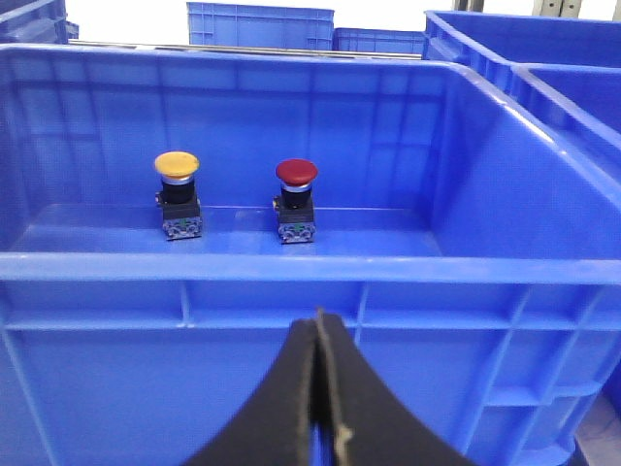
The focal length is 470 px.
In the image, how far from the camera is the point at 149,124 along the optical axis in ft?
1.440

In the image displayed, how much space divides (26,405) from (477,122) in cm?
34.3

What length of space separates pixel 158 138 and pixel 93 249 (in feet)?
0.383

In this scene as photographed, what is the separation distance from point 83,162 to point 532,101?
40.4 cm

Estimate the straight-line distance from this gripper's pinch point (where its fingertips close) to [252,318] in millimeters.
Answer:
67

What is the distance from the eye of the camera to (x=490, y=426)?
0.233 meters

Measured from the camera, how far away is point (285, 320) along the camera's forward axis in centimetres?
18.1

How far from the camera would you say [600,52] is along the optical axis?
29.04 inches

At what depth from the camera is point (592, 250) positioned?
24.0cm

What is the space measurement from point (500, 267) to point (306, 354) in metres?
0.108

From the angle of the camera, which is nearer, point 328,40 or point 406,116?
point 406,116

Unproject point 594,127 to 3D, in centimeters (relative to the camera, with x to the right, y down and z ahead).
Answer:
(18.6, -6.3, 31.8)

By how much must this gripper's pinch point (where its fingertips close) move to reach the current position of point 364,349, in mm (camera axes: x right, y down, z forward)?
(20, 19, 77)

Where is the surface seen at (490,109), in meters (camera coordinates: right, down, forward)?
(0.132, -0.085, 0.358)

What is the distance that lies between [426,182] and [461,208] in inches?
3.31

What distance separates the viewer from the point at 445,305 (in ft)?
0.604

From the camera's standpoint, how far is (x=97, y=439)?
0.722 ft

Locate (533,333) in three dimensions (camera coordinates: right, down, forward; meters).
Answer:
(0.089, 0.045, 0.195)

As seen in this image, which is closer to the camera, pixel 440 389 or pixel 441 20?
pixel 440 389

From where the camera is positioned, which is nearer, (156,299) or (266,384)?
(266,384)

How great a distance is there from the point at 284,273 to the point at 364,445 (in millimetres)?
103

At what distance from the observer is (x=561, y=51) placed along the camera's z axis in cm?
73.6

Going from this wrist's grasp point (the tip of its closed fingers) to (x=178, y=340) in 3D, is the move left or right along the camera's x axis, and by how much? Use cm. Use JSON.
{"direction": "left", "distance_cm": 5.4}

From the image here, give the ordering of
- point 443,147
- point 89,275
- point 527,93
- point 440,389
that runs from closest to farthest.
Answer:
point 89,275 → point 440,389 → point 527,93 → point 443,147

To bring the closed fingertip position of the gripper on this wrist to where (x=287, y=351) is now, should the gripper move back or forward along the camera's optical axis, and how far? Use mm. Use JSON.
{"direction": "back", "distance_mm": 23}

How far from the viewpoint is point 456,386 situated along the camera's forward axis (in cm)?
21.5

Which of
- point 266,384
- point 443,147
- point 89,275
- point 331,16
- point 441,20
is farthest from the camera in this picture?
point 331,16
